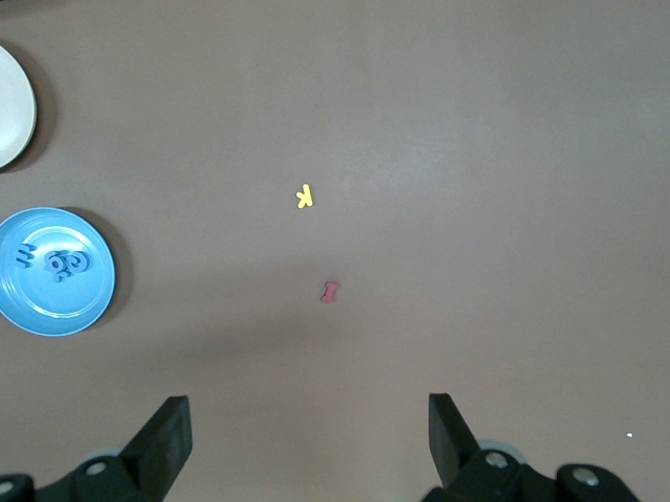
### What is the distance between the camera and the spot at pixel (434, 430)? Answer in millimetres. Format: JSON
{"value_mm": 140}

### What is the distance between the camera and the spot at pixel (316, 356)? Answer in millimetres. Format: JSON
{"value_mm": 646}

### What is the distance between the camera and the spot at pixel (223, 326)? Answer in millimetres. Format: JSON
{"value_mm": 641}

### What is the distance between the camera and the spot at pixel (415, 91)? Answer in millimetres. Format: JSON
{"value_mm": 600}

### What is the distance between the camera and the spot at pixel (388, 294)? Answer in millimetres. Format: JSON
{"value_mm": 634}

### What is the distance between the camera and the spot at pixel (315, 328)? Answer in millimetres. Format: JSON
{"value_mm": 641}

